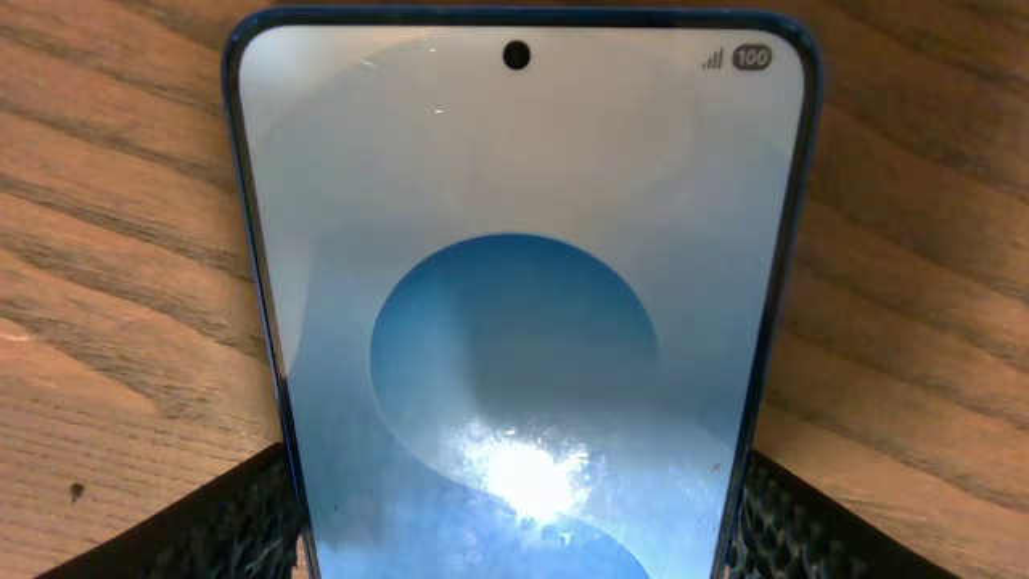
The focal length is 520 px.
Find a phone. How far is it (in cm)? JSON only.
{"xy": [523, 166], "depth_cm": 6.7}
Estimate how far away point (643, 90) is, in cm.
6.4
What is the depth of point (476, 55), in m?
0.06
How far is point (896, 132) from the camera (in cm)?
7.4
